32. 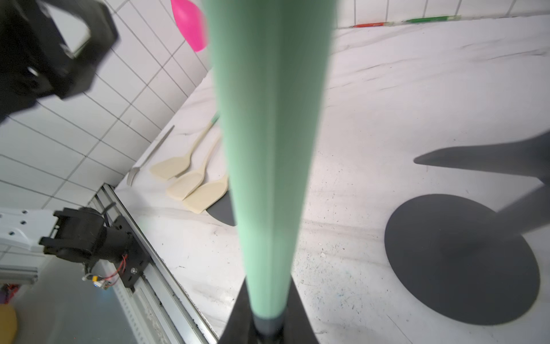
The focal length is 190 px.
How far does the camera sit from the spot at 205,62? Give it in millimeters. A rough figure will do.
795

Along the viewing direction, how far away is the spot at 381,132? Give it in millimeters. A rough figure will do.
343

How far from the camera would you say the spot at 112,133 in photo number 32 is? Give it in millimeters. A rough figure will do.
631

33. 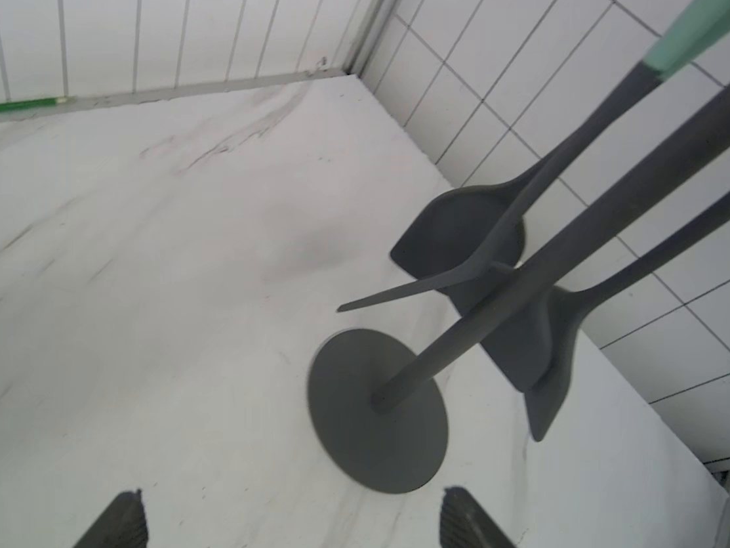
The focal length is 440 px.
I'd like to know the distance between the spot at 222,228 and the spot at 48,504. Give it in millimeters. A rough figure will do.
252

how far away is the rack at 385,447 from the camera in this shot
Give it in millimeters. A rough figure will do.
387

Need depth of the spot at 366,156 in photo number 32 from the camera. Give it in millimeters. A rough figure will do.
334

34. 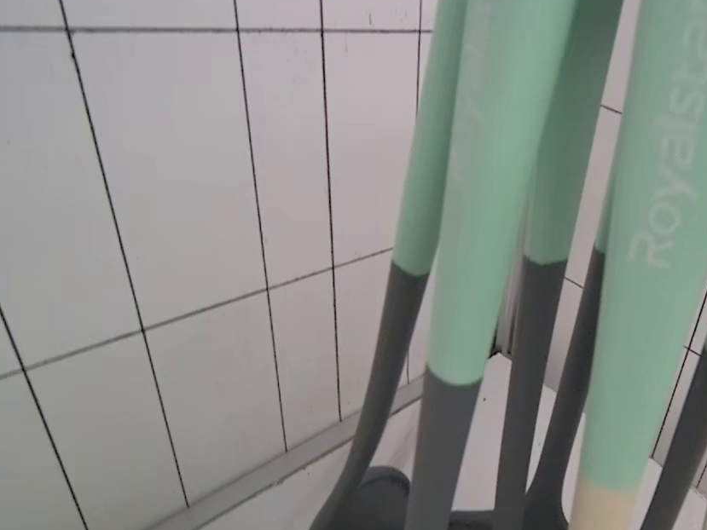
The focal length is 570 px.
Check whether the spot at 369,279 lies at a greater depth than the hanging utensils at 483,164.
Yes.

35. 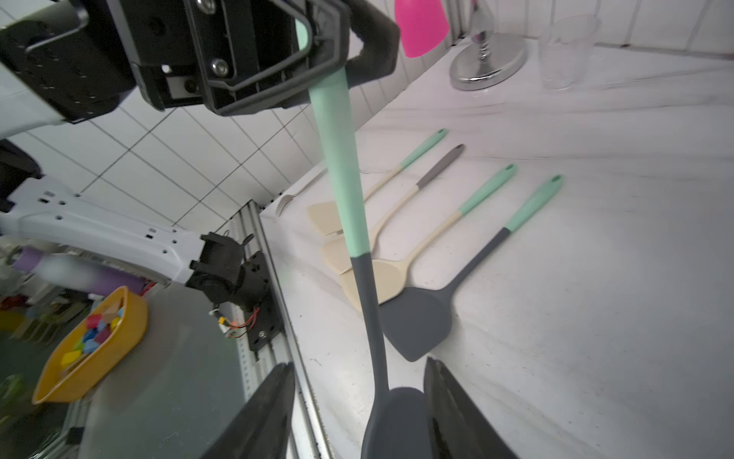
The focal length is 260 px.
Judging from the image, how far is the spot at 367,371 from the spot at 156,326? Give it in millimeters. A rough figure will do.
561

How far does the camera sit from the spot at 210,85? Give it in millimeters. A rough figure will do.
123

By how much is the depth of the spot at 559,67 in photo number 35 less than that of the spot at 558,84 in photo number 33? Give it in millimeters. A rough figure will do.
176

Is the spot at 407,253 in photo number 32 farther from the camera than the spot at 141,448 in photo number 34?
No.

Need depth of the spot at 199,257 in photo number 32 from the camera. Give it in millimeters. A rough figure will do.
379

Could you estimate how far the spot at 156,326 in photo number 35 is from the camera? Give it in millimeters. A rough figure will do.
612

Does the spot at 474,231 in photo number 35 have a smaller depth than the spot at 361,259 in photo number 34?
Yes.

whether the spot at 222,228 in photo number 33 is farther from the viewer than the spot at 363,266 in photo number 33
No.

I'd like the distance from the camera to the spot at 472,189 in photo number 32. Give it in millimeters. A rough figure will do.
256

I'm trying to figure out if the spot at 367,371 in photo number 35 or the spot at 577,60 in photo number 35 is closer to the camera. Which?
spot at 367,371 in photo number 35

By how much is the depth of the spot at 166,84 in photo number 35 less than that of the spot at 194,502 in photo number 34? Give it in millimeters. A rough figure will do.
366

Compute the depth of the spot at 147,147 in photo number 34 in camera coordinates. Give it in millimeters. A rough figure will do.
390

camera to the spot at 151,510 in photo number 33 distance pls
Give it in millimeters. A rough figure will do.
277

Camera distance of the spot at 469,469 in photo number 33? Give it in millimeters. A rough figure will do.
422

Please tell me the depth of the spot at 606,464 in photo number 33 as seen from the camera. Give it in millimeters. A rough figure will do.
508

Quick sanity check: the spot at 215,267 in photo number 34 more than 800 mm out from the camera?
No.

